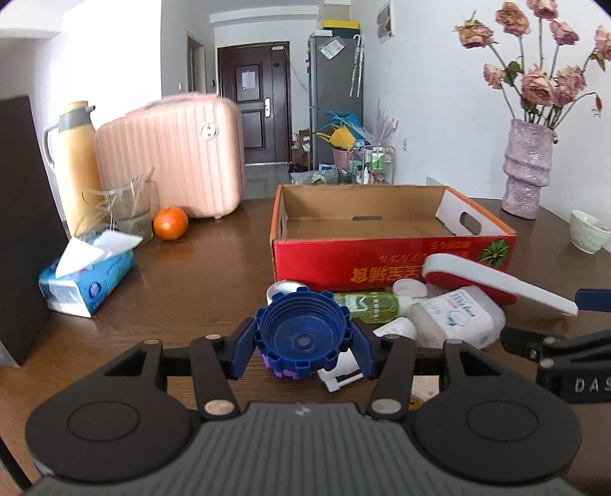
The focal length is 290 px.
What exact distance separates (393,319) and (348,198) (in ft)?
0.96

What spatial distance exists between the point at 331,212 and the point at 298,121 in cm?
436.9

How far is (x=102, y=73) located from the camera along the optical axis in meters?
1.88

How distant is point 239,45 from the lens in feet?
11.90

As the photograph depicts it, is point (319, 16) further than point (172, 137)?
Yes

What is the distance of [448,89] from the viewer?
115.0 centimetres

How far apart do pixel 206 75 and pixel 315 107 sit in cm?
192.3

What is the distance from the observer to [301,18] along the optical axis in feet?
11.17

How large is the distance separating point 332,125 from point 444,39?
1659mm

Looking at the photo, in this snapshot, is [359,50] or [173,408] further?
[359,50]

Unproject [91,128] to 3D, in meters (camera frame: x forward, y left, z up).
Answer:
(0.467, 0.481, 0.285)

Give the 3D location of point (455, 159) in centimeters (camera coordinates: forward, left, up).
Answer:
(122.6, -75.4, 47.3)

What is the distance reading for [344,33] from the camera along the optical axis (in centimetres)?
239.5

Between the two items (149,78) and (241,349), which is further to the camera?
(149,78)

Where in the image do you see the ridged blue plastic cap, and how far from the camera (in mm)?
(304, 336), 150 mm

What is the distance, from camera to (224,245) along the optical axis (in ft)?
1.48

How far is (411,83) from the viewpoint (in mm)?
1557

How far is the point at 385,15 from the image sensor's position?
1615 millimetres
